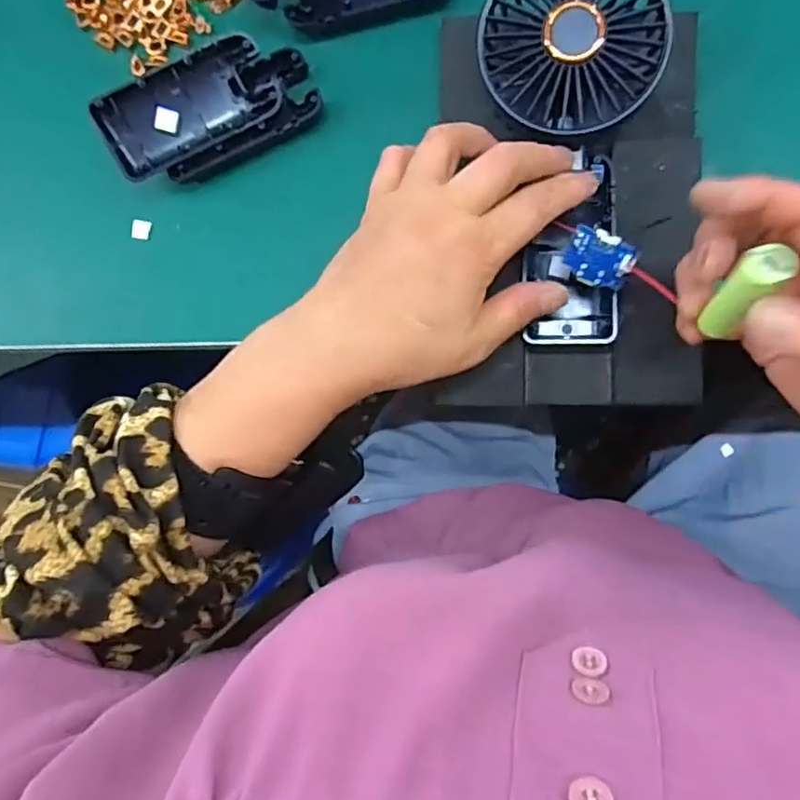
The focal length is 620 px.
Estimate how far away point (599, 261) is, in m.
0.29
